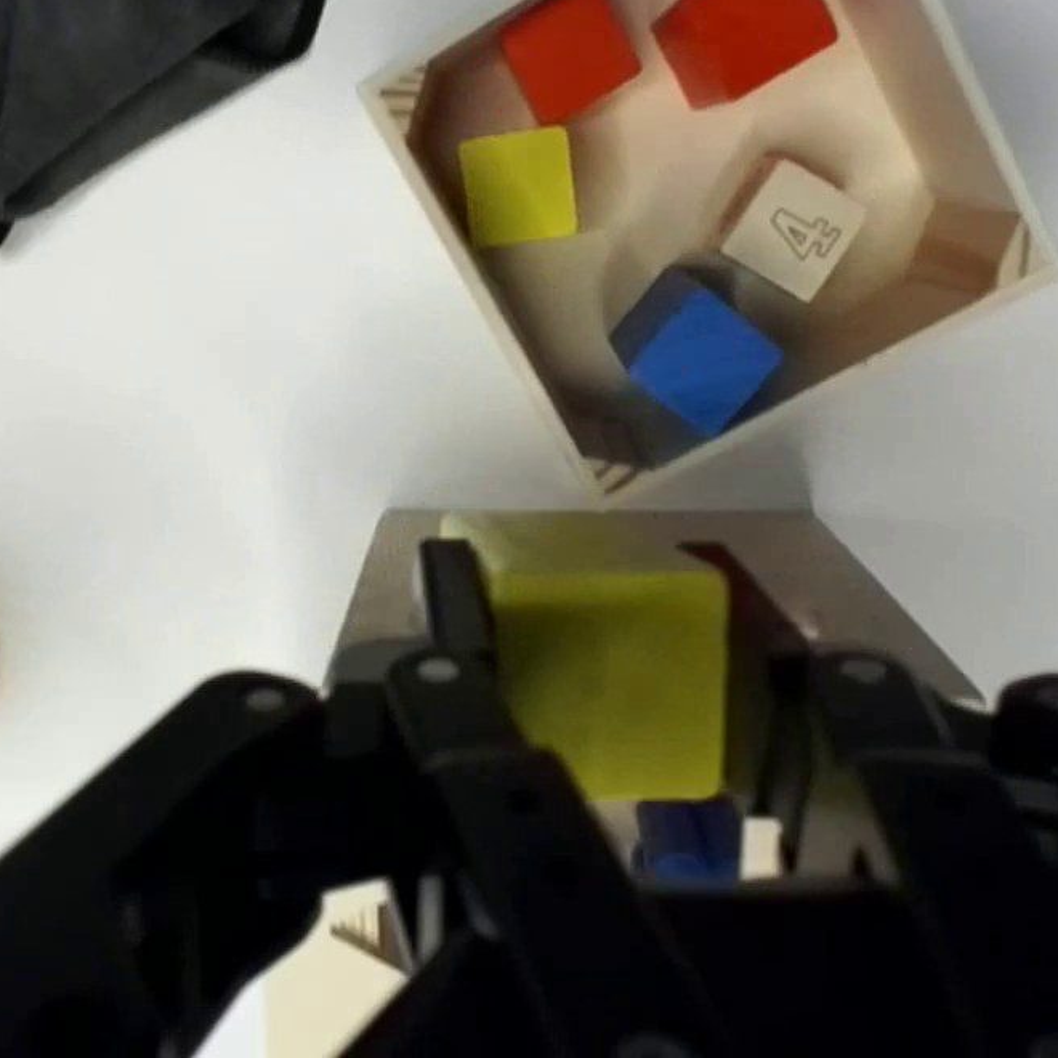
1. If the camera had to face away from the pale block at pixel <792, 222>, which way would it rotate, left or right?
Left
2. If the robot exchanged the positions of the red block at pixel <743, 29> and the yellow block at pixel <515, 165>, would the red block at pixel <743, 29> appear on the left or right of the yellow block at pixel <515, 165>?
Left
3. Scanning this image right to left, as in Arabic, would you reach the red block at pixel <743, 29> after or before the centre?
Before
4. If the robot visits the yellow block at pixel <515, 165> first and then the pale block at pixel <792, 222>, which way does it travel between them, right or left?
Right
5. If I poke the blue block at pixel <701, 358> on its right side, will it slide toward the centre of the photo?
Yes
